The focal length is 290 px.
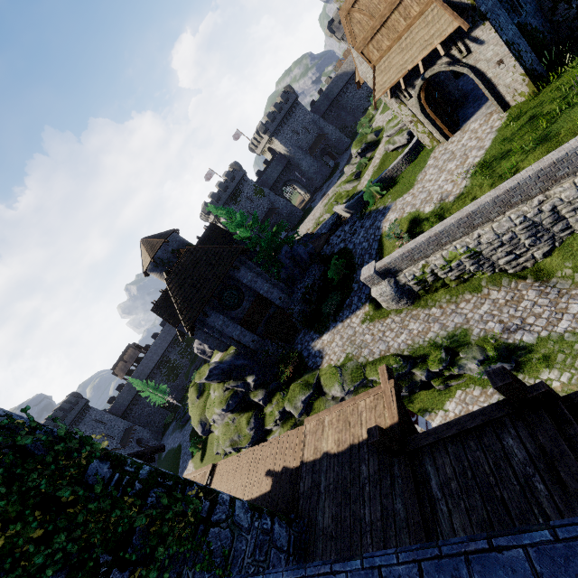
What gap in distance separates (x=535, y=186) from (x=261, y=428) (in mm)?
19842

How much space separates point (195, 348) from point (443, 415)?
3518 cm

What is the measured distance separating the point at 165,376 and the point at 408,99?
196 ft

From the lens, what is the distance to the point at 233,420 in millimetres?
21516

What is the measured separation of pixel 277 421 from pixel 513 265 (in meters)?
15.9

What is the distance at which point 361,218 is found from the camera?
70.3ft

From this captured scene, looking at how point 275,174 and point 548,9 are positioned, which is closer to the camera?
point 548,9

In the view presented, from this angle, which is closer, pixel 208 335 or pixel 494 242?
pixel 494 242

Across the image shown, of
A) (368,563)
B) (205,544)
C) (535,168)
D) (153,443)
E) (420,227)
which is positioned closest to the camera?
(368,563)

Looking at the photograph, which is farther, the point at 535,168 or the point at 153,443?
the point at 153,443

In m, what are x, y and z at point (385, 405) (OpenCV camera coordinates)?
(2.73, 3.32, 8.20)

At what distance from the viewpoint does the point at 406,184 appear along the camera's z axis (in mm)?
18641

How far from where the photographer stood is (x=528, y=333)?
11.6 meters

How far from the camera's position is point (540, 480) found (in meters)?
4.84

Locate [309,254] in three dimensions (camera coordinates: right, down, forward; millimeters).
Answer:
(1609, -2754, 22891)

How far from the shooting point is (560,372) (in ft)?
34.1

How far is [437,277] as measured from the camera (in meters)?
14.8

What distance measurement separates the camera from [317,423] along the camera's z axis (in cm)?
1021

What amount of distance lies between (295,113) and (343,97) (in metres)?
11.7

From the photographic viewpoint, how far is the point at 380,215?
19.4m

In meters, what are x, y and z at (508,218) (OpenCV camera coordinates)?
(9.08, -2.93, 11.94)

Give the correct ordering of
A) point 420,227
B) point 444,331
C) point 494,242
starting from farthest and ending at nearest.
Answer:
point 420,227 → point 444,331 → point 494,242

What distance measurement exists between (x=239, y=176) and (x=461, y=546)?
60987mm
